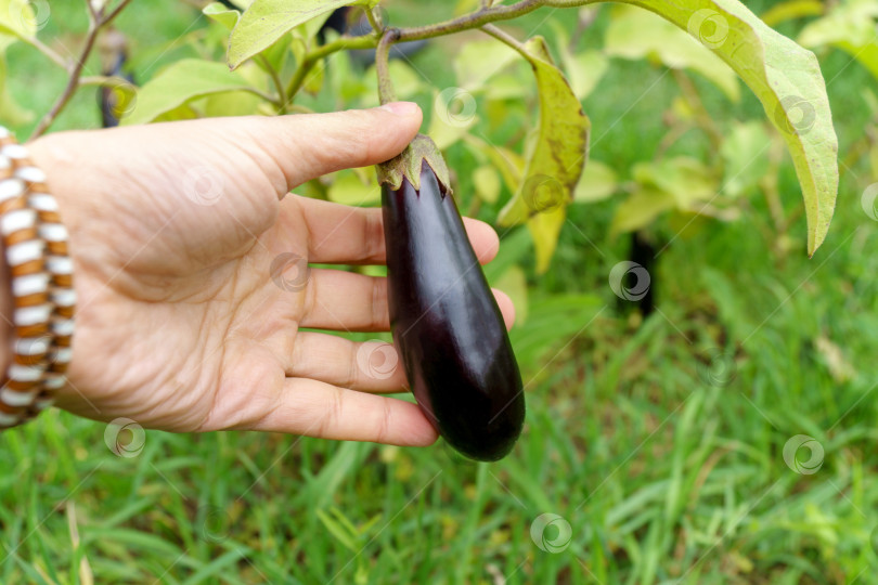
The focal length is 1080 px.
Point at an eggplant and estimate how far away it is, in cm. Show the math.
Position in the image: (448, 311)
Opposite edges: (402, 155), (487, 457)
Size in the image = sqrt((487 - 402)^2 + (457 - 155)^2) = 314 px
Real size: about 11.2 cm
Distance = focal length * real size / size in the image = 1080 * 11.2 / 314 = 38.5 cm
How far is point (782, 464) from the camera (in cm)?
55.1
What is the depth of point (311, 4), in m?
0.349
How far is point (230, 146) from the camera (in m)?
0.392
